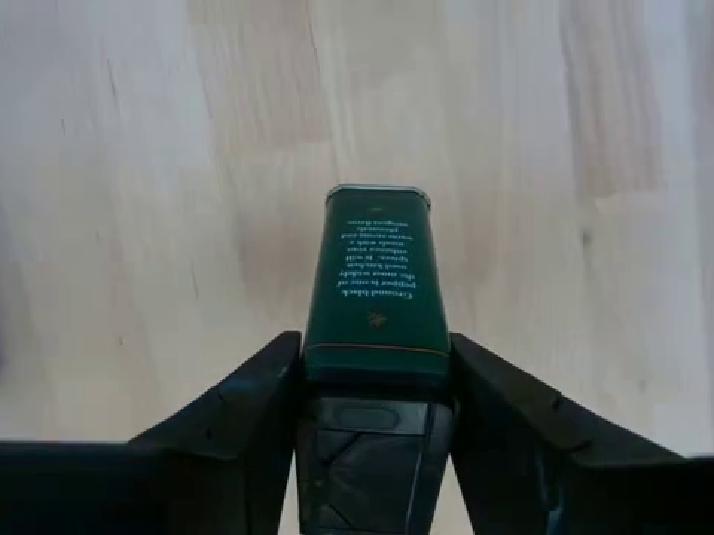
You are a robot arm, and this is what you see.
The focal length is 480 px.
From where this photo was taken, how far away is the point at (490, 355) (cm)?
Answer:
It's roughly 9.3 centimeters from the lens.
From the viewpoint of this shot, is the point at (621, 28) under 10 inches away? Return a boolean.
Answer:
True
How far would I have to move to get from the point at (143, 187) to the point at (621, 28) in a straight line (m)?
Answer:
0.201 meters or so.
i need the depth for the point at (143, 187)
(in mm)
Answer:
About 196 millimeters.
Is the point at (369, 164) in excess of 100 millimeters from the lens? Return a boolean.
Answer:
True
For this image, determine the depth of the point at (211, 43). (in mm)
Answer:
The depth is 189 millimeters.
